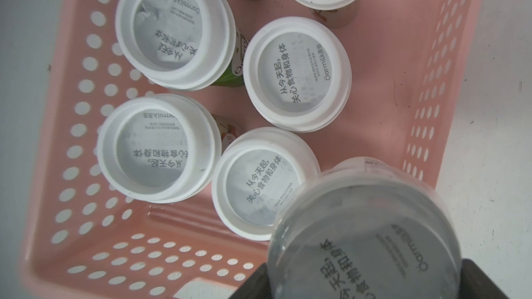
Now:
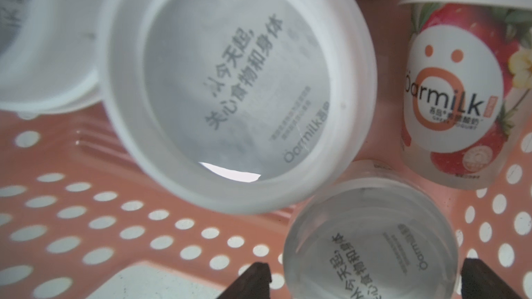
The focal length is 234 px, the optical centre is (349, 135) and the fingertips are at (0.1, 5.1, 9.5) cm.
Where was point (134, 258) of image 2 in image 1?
[193, 276]
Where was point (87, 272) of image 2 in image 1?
[171, 283]
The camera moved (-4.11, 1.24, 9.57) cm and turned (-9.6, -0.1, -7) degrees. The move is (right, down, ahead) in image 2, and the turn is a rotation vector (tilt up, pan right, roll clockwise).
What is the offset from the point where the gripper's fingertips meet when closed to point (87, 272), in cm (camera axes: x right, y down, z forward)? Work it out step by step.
Match in image 1: (171, 283)
Lens distortion: small
Corrected for the turn = (171, 283) rotated by (9.6, 0.1, 7) degrees = (172, 213)
Parallax in x = 172 - 87 = 85 px
Pixels from centre = 172 - 349 = -177 px
Depth = (focal length * move right - pixels from centre * move ahead) / parallax = (234 * (-4.11) - (-177) * 9.57) / 85 = (-961.74 - (-1693.89)) / 85 = 732.15 / 85 = 8.6 cm
Right of the camera ≈ -9.7 cm
Down from the camera ≈ 4.7 cm
From the fingertips = (right, down, depth) - fingertips = (-9.7, 4.7, 8.6) - (0.1, 5.1, 9.5) = (-9.8, -0.4, -0.9) cm
Between the fingers? no
